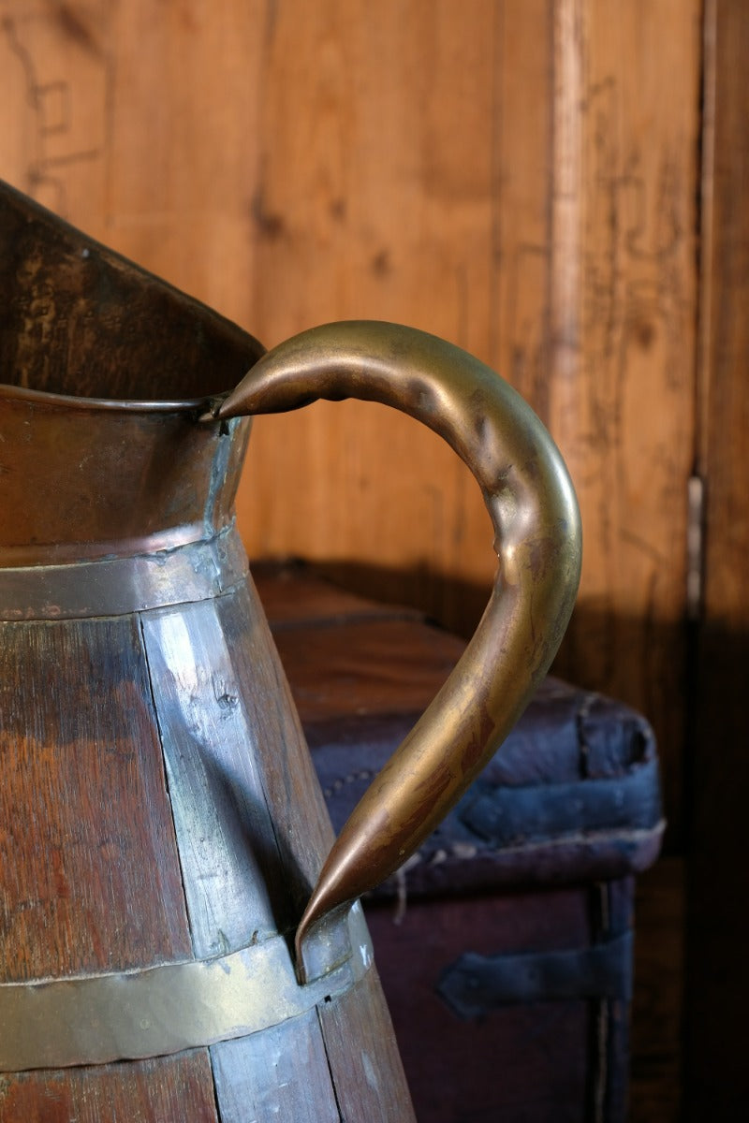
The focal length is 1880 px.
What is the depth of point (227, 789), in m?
0.641
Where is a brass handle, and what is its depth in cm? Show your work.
Location: (508, 608)
Endpoints: (302, 972), (437, 339)
Apparent span = sqrt((437 - 302)^2 + (972 - 339)^2) = 647 px
True span ≈ 21.0 cm
Distance from the camera = focal length * true span / apparent span = 1880 * 21.0 / 647 = 61.0 cm
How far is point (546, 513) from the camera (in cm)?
60.6
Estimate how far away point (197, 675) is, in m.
0.644
